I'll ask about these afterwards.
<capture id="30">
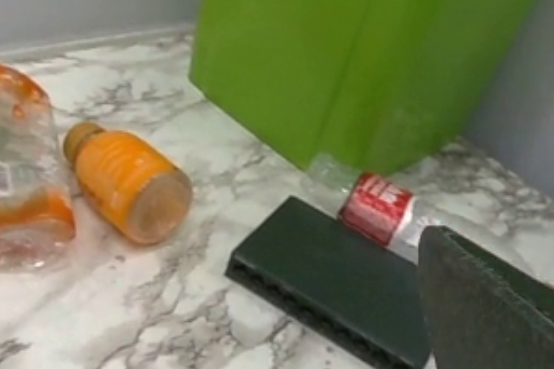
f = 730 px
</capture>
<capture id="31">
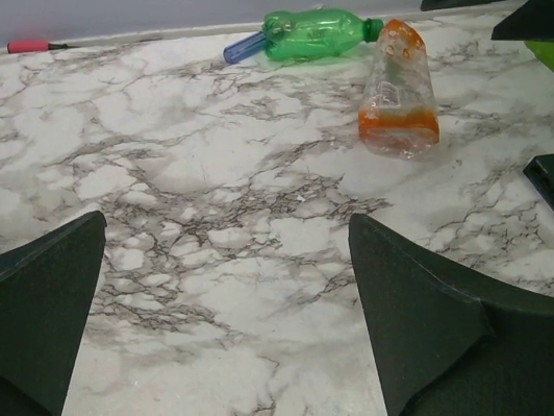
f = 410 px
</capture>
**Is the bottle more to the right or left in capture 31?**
right

